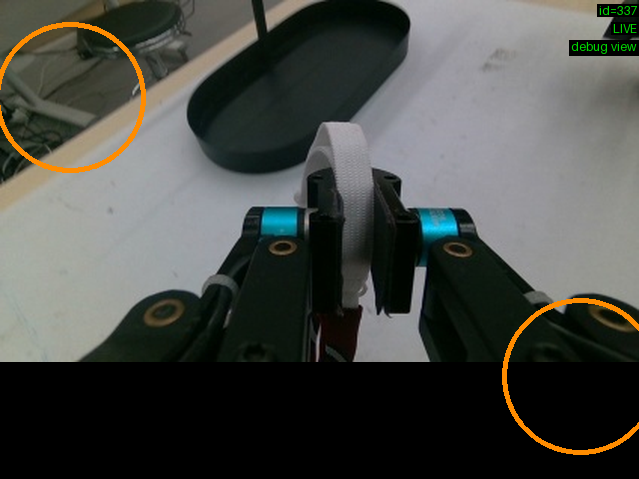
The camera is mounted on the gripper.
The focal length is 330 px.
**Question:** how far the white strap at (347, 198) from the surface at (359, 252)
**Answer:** 0.016 meters

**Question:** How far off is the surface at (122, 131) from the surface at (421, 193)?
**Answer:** 0.322 meters

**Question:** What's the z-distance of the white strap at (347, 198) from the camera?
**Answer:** 0.095 meters

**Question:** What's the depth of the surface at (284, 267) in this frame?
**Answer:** 0.065 meters

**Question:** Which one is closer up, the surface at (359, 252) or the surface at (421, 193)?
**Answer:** The surface at (359, 252)

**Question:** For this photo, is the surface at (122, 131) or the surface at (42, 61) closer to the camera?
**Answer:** The surface at (122, 131)

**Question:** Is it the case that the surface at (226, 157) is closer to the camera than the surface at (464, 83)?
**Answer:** Yes

